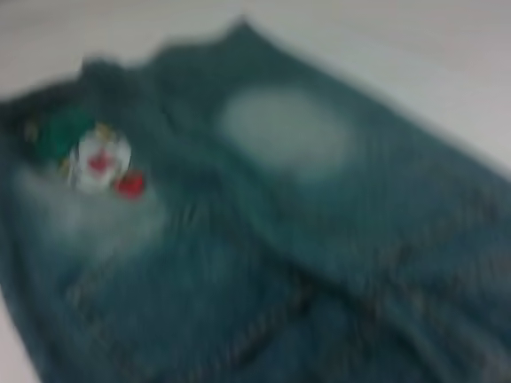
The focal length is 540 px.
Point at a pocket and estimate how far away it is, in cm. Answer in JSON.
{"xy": [183, 310], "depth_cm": 33.4}
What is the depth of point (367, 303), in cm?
32.0
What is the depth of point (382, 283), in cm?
32.7
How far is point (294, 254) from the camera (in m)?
0.35
